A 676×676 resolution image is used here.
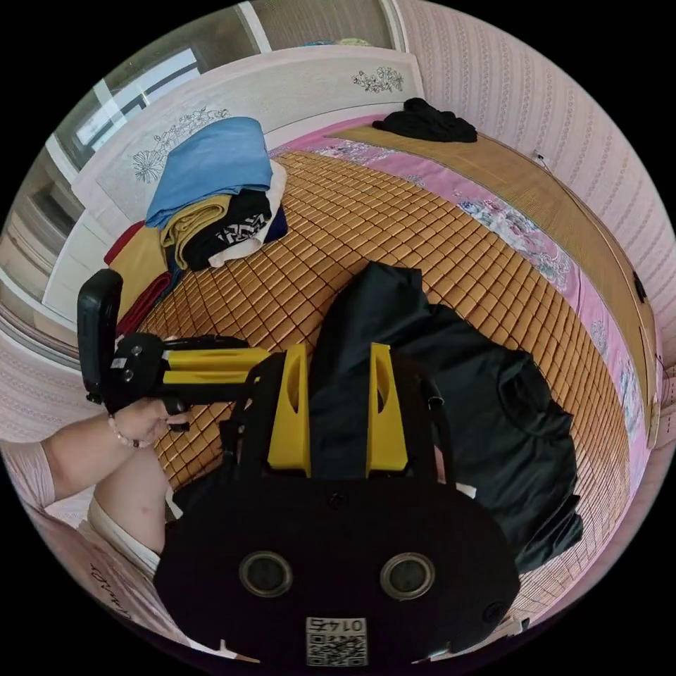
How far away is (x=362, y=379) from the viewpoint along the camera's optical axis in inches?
9.47

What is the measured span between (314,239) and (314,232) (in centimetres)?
2.2

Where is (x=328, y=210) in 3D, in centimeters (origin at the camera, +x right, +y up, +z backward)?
(-2.2, 28.2, -36.2)

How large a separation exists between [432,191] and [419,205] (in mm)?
83

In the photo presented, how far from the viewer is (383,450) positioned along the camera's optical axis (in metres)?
0.062

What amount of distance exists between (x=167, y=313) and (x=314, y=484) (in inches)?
19.58

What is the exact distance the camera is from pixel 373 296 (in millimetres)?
257

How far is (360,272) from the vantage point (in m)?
0.292

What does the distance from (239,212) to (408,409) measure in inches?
14.77

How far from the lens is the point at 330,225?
340 millimetres

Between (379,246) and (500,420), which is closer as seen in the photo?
(500,420)

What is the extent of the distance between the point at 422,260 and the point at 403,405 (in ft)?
0.944

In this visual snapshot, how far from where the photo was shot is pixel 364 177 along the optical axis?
0.392 meters

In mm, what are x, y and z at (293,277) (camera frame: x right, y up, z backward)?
(-75, 112, -312)

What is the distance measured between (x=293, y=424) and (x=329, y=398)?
0.172m

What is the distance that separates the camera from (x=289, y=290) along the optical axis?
0.304 meters

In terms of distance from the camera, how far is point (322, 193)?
38.8 cm

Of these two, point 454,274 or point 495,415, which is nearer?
point 495,415

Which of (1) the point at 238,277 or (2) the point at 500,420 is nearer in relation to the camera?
(2) the point at 500,420

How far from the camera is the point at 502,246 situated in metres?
0.279

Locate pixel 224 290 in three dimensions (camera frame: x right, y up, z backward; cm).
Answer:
(-21.6, 10.3, -33.2)
